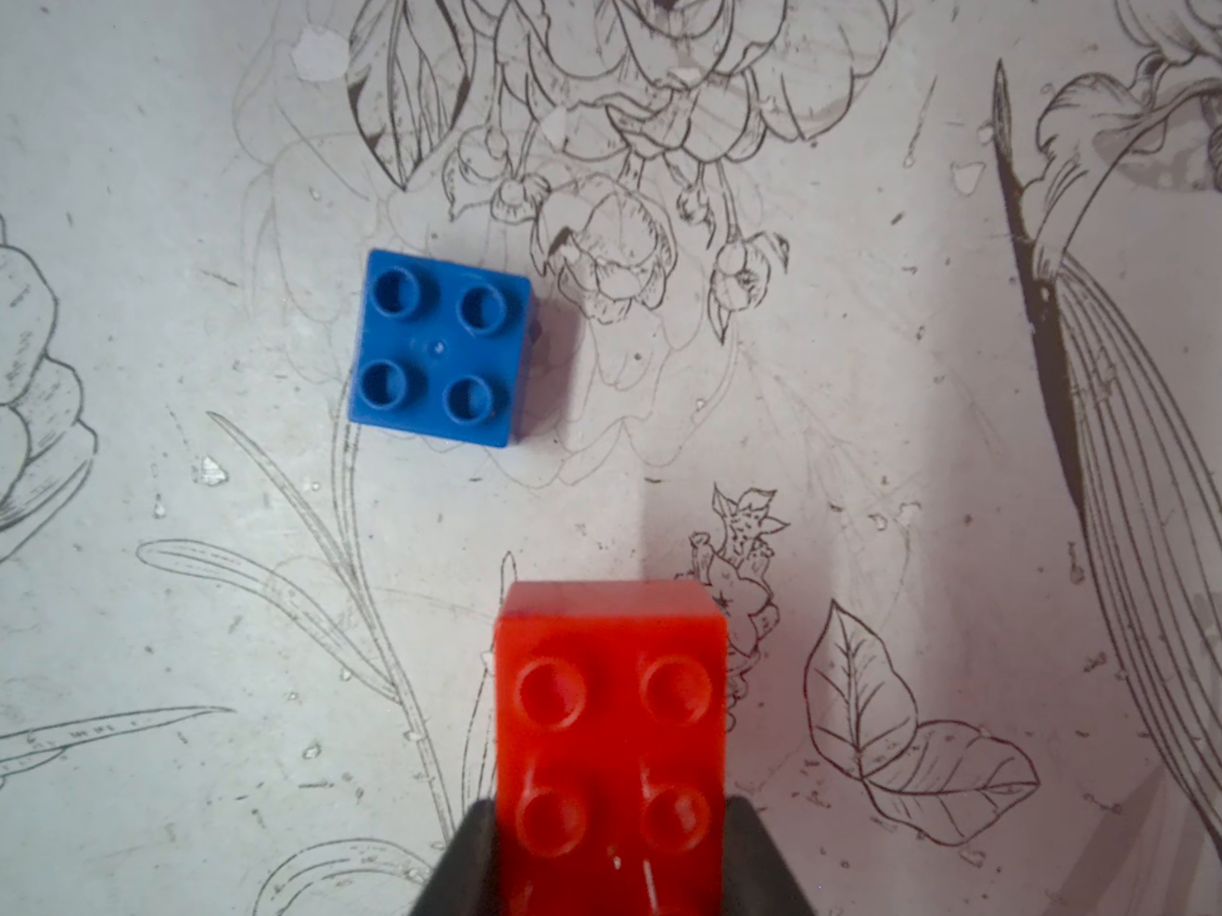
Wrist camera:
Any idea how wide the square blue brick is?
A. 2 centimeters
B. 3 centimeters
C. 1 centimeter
B
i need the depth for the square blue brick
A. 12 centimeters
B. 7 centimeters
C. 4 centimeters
A
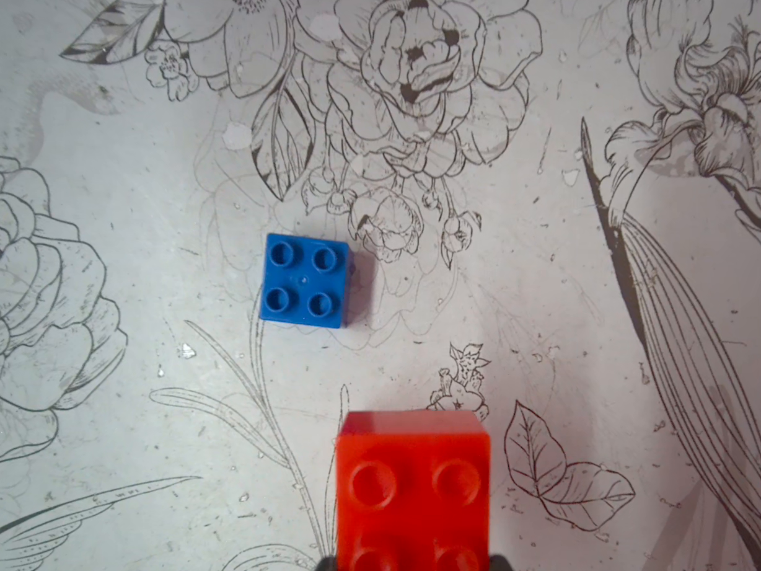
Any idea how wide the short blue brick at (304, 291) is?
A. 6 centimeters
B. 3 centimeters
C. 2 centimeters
B
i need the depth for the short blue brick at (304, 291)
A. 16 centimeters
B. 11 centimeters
A
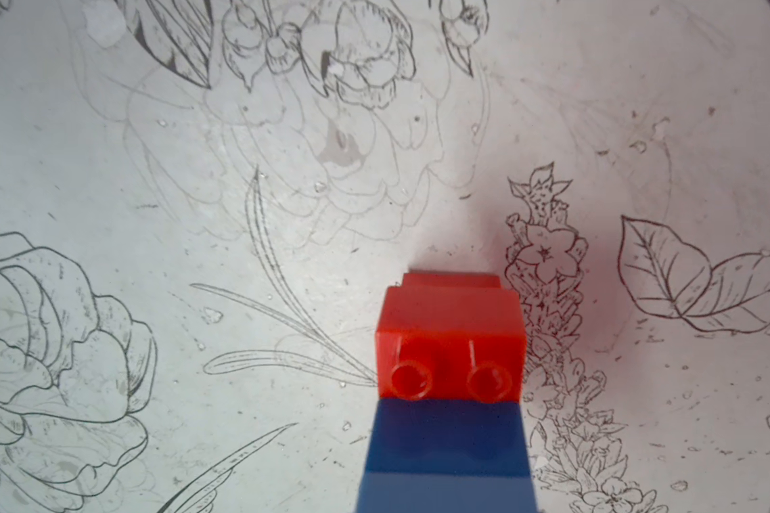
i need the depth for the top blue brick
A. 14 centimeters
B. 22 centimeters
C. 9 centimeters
C
